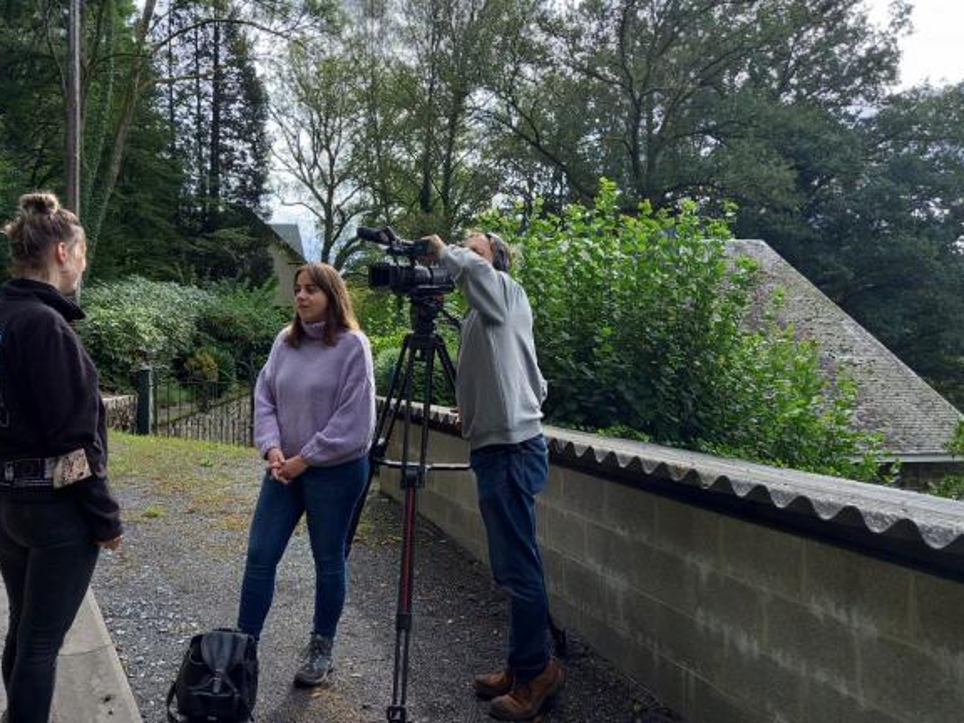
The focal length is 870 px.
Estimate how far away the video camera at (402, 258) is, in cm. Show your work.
Opposite edges: (357, 229), (453, 289)
Real span ≈ 43.6 cm
Apparent span = √((453 − 357)² + (289 − 229)²) = 113 px
Distance = focal length × real span / apparent span = 870 × 43.6 / 113 = 335.7 cm
